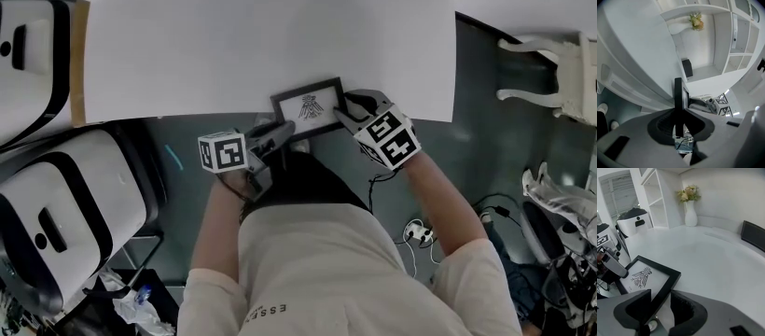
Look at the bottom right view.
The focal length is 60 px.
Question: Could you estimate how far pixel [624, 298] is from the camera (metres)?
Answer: 0.041 metres

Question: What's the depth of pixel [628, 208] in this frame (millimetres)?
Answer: 2727 millimetres

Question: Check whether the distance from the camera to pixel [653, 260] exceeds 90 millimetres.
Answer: yes

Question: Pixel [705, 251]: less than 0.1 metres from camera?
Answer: no

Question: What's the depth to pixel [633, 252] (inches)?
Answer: 9.1 inches

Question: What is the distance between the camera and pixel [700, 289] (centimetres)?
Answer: 12.0 centimetres

